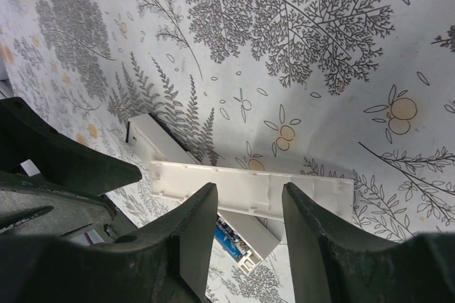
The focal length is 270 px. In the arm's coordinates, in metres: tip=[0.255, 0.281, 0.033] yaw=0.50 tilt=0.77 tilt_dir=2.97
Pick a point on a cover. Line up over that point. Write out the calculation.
Cover: at (251, 189)
Spot straight below the gripper: (276, 169)
Offset right in the picture ≈ -0.011 m
Offset up in the picture ≈ -0.014 m
Picture right, in the arm's axes = (cos(yaw), sin(yaw)) = (cos(0.50), sin(0.50)) = (0.878, 0.479)
Picture up, in the arm's axes = (-sin(yaw), cos(yaw)) = (-0.479, 0.878)
Move = offset right * picture right + offset up * picture up = -0.011 * (0.878, 0.479) + (-0.014) * (-0.479, 0.878) = (-0.003, -0.018) m
Target = tip + move = (0.255, 0.281) + (-0.003, -0.018) = (0.252, 0.263) m
Length of the move = sqrt((-0.003)^2 + (-0.018)^2) = 0.018 m
Lined up to begin with (within 0.02 m)? 0.018 < 0.02, so yes
